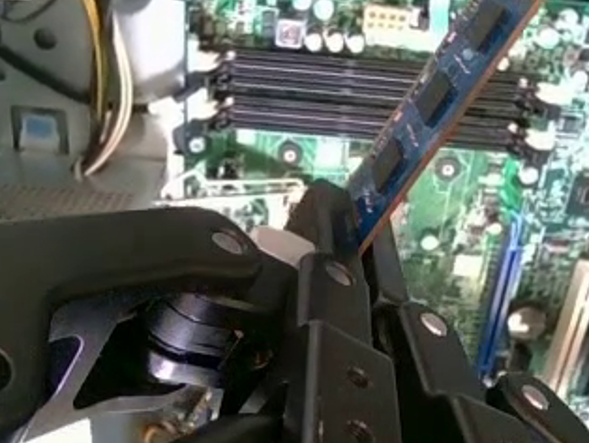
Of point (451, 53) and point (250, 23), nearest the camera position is point (451, 53).
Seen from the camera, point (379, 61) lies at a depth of thirty-two centimetres.
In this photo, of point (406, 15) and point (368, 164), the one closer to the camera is point (368, 164).
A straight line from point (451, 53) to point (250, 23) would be nineteen centimetres long.
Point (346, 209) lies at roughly fifteen centimetres from the camera.
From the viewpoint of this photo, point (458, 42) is fourteen centimetres away.
